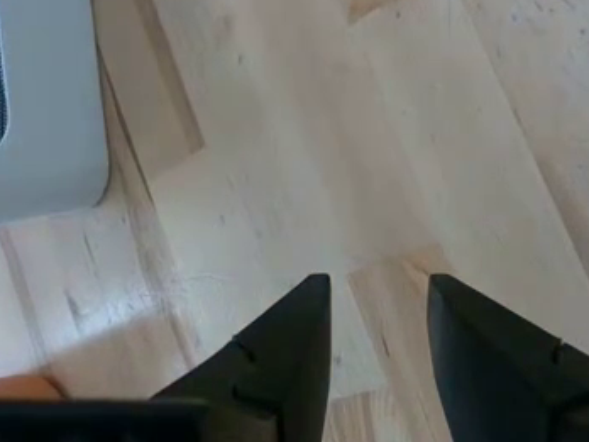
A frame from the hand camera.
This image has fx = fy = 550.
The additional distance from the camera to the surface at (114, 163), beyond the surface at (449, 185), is nine centimetres.
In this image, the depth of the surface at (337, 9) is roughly twenty-two centimetres.
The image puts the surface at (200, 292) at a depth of twenty-seven centimetres.
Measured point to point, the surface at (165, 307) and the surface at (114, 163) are eight centimetres apart.
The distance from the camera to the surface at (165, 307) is twenty-eight centimetres.
